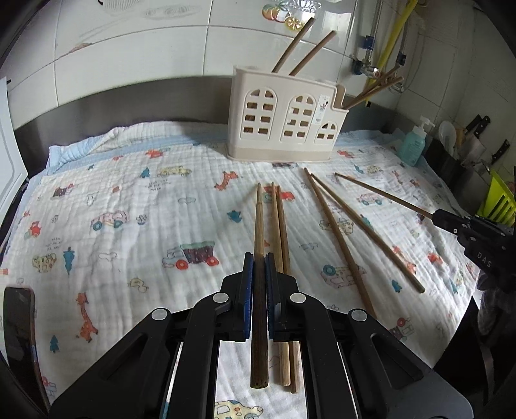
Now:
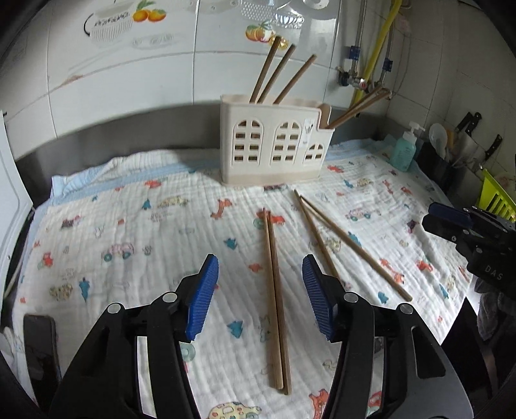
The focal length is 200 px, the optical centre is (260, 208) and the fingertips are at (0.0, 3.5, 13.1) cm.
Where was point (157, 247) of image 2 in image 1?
[153, 216]
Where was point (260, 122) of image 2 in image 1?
[274, 93]
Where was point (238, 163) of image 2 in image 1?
[247, 135]
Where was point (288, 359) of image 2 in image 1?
[297, 350]
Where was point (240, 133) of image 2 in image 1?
[251, 103]
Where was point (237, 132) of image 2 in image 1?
[249, 101]
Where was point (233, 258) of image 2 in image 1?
[237, 232]
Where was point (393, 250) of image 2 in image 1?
[405, 238]
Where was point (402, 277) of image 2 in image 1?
[414, 266]
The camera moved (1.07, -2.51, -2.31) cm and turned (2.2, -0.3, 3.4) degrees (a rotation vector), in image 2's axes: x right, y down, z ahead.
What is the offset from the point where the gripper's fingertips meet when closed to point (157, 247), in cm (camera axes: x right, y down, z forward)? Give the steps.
Match in image 1: (153, 216)
Lens distortion: too large to triangulate
Depth ≈ 22.5 cm
Right of the camera ≈ -13.0 cm
Down from the camera ≈ 5.0 cm
Offset = (right, down, depth) - fingertips = (-13.0, 5.0, 22.5) - (0.0, 3.5, 13.1) = (-13.0, 1.5, 9.4) cm
Between the fingers? no
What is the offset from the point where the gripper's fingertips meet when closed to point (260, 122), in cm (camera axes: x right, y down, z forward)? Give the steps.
Match in image 1: (274, 93)
Lens distortion: too large to triangulate
Depth ≈ 26.5 cm
Right of the camera ≈ -0.1 cm
Down from the camera ≈ -12.2 cm
Offset = (right, down, depth) - fingertips = (-0.1, -12.2, 26.5) - (0.0, 3.5, 13.1) = (-0.1, -15.7, 13.4) cm
Between the fingers? no
